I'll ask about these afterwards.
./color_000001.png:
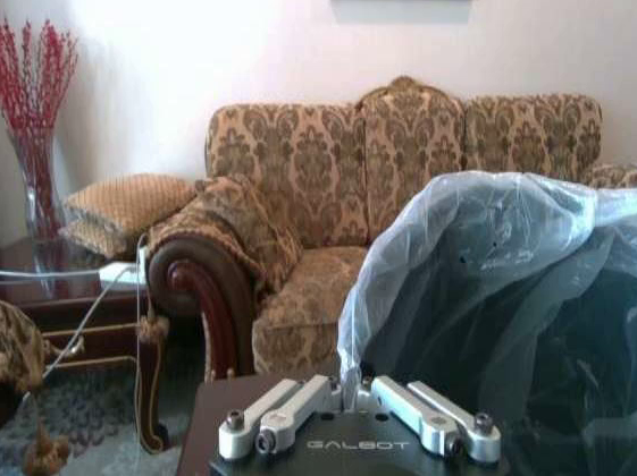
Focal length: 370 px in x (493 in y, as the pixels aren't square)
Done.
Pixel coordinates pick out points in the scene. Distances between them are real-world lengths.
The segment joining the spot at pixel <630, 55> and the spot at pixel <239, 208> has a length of 8 feet.
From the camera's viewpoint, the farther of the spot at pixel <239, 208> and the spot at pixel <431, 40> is the spot at pixel <431, 40>.
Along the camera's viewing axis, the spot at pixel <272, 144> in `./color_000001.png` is 6 feet out.
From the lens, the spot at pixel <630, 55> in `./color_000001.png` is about 7 feet away.
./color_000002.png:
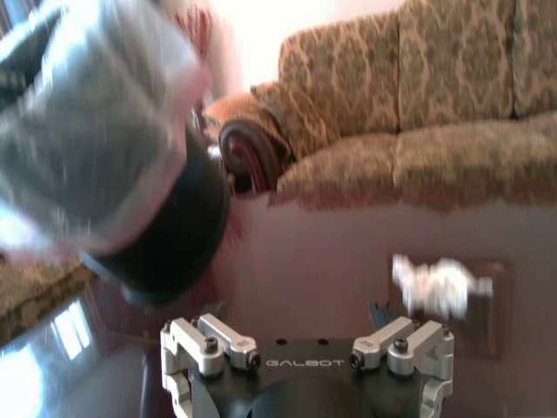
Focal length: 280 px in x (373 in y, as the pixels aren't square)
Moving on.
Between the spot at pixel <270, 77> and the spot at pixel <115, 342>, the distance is 7 feet.
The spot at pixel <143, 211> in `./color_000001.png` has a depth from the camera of 5 feet.
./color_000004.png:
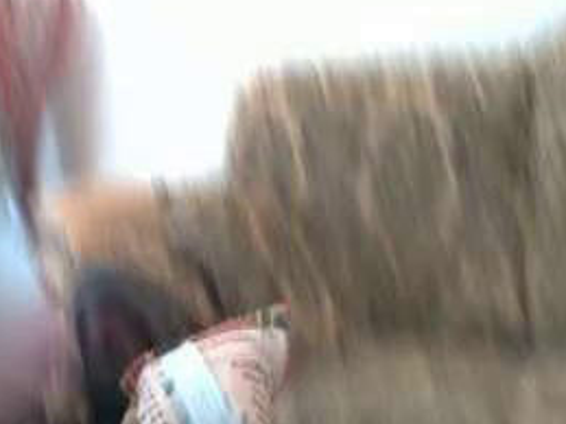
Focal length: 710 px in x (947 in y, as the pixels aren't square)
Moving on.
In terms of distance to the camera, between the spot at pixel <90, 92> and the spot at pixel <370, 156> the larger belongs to the spot at pixel <90, 92>.
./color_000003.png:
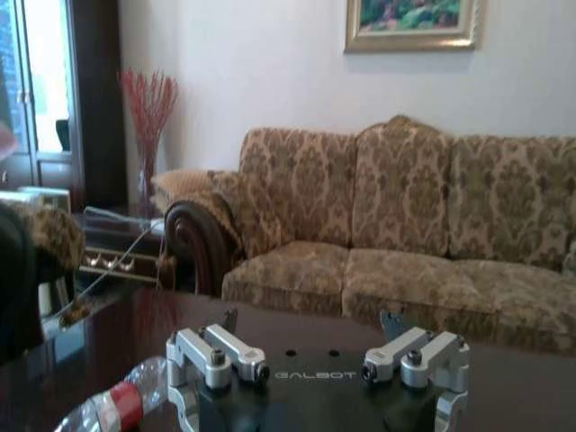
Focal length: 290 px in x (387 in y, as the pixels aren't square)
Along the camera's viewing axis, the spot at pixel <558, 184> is 5 feet out.
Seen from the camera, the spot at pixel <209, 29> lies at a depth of 7 feet.
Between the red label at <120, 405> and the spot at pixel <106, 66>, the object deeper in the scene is the spot at pixel <106, 66>.
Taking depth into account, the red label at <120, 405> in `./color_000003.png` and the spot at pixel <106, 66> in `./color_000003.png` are 8 feet apart.
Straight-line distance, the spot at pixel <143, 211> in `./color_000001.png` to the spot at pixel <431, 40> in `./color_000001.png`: 6 feet.
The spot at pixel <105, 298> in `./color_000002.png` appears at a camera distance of 2 feet.
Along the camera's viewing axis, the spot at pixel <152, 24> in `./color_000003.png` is 8 feet out.
